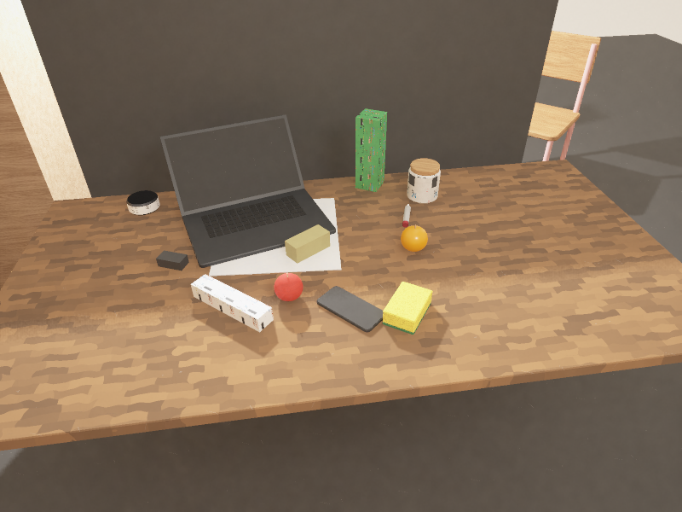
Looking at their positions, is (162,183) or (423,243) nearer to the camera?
(423,243)

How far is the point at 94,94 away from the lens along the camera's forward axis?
1.58m

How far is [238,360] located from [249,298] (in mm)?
143

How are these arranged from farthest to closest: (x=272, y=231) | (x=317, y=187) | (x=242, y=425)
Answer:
1. (x=242, y=425)
2. (x=317, y=187)
3. (x=272, y=231)

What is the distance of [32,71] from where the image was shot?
6.680 feet

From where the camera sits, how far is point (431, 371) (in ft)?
3.10

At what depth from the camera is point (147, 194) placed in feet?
4.64

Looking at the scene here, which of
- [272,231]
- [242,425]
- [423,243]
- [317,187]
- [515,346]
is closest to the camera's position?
[515,346]

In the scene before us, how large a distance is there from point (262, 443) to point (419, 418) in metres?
0.55

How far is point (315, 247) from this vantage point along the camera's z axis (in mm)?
1227

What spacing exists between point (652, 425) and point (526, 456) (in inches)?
18.96

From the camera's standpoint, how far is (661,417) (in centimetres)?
175.8

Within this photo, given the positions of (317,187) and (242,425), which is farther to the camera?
(242,425)

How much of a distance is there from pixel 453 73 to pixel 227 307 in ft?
3.79

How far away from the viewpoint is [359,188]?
4.904ft

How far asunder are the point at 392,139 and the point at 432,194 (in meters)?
0.49

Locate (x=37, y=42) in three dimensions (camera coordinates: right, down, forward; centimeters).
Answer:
(-88.8, -62.6, 146.8)

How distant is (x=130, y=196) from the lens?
1.41 meters

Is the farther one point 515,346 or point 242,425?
point 242,425

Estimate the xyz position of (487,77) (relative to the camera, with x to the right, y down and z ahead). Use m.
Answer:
(0.504, -0.616, 1.729)

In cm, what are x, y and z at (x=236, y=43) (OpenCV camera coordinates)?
(-32.2, -65.7, 154.8)

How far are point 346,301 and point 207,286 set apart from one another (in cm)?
30.4

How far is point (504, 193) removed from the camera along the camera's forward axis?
1466mm
